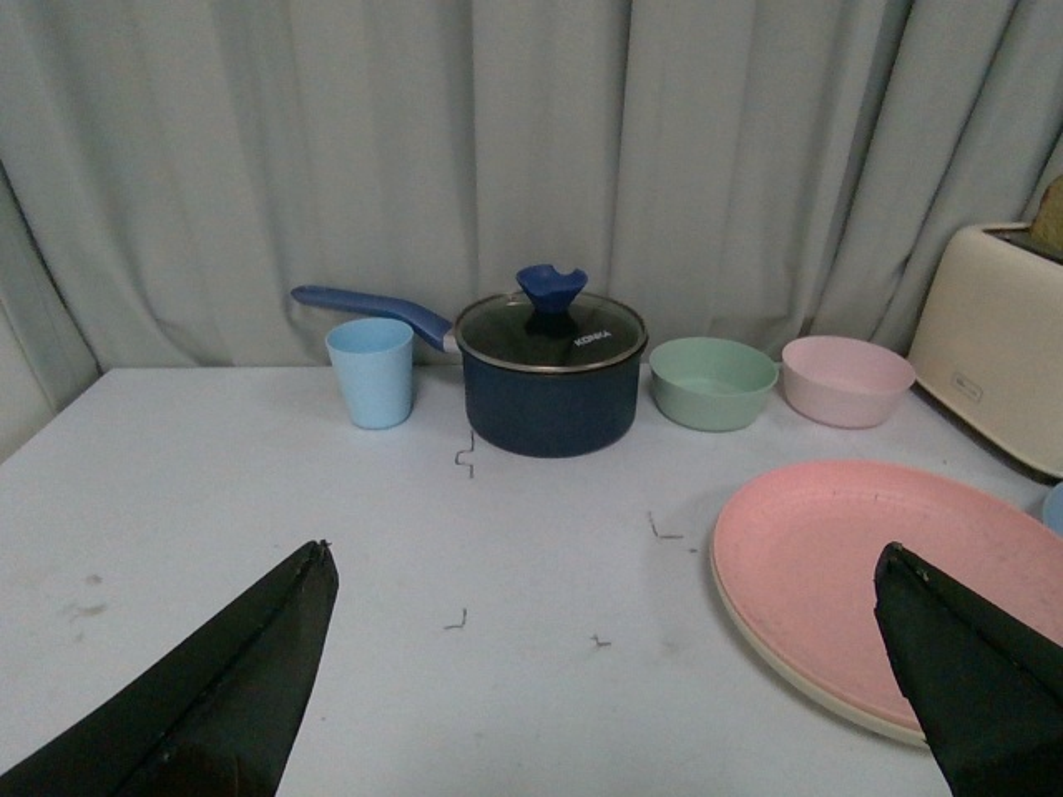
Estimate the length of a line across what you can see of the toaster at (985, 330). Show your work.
Physical span ≈ 19.5 cm
Opposite edges: (985, 226), (985, 437)
Apparent span = 437 - 226 = 211 px
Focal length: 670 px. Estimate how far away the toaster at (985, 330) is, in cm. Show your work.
Depth = focal length × physical span / apparent span = 670 × 19.5 / 211 = 61.9 cm
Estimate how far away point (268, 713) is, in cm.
8.1
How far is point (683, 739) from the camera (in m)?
0.348
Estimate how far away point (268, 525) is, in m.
0.503
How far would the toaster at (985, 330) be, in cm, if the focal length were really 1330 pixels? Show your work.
Depth = focal length × physical span / apparent span = 1330 × 19.5 / 211 = 122.9 cm
